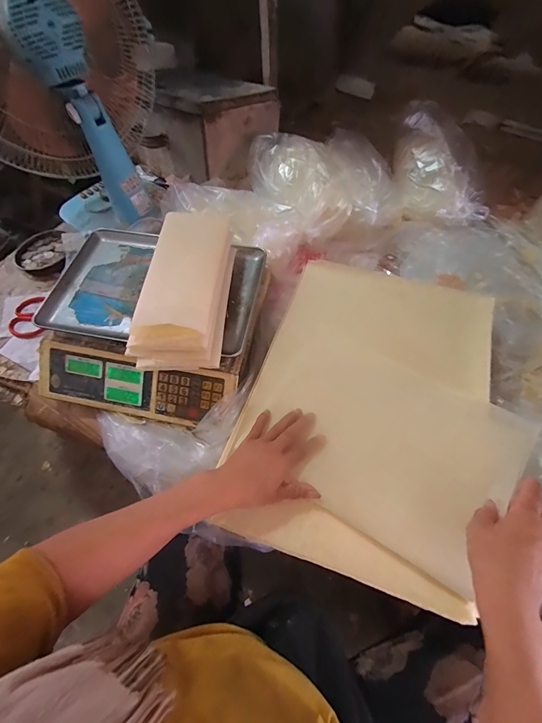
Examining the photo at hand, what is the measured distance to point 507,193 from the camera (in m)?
0.787

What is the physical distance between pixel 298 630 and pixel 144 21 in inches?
42.88

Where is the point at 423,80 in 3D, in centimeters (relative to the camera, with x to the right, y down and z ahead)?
(44.8, -82.6, 95.5)

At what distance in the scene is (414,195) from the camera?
2.269 ft

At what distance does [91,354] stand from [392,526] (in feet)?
1.690

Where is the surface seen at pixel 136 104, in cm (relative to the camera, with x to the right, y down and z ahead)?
(-28.7, -54.5, 69.1)

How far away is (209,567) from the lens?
489mm

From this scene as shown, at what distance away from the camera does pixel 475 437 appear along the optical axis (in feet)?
1.479

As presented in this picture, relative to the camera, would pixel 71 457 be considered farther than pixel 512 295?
Yes

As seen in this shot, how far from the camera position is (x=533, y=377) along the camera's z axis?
555mm

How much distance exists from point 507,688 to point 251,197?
0.757 meters

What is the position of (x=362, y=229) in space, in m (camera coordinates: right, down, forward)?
(0.193, -0.277, 0.685)

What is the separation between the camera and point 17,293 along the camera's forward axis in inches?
27.67

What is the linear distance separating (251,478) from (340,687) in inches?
9.88

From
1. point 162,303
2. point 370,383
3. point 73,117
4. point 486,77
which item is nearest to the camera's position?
point 162,303

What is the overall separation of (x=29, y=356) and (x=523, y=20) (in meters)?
1.365

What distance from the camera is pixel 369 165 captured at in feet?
2.291

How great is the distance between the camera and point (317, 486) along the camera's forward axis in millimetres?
470

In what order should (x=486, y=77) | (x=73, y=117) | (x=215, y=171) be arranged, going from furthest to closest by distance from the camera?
(x=486, y=77), (x=215, y=171), (x=73, y=117)

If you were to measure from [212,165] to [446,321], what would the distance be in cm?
62.2

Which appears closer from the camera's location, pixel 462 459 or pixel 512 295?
pixel 462 459

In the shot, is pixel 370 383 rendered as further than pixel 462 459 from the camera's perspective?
Yes

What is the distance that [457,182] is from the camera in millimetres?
668
